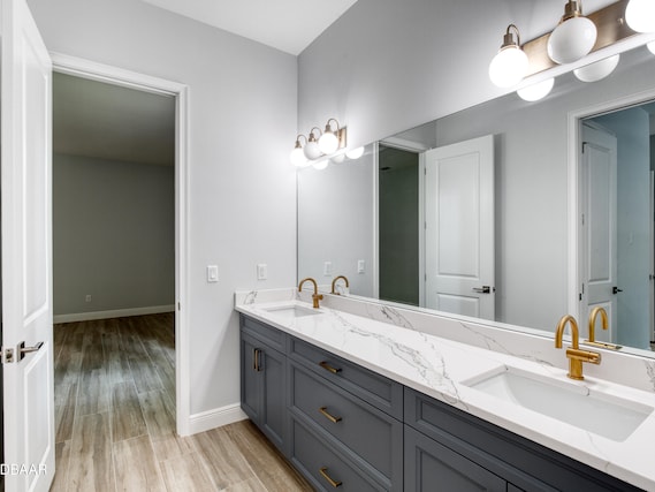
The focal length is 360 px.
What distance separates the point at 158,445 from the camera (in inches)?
87.5

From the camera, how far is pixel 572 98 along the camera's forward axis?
1299mm

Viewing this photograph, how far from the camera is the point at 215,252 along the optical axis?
2444 millimetres

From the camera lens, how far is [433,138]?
1.81m

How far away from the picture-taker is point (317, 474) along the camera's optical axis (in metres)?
1.68

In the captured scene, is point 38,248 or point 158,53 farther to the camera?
point 158,53

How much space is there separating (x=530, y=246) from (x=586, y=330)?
353 mm

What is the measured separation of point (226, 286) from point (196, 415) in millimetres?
876

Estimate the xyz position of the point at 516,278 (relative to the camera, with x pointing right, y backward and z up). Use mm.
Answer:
(777, -1476, -133)

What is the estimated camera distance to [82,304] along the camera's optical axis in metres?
5.87

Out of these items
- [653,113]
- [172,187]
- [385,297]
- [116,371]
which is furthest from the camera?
[172,187]

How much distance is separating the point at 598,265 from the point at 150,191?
22.2 feet

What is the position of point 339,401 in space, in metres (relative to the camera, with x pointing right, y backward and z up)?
(0.05, -1.55, -0.68)

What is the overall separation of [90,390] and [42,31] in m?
2.70

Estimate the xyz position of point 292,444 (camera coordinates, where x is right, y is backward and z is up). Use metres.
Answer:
(-0.18, -1.88, -1.05)

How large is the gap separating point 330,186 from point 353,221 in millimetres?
332

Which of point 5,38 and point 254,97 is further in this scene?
point 254,97

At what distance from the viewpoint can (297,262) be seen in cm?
282

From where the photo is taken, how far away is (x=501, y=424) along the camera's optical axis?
912 mm

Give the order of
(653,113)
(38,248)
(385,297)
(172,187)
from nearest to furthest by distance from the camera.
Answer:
(653,113)
(38,248)
(385,297)
(172,187)

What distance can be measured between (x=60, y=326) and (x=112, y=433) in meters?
4.08

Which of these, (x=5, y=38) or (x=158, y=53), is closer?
(x=5, y=38)

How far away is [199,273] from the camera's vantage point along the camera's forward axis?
93.8 inches
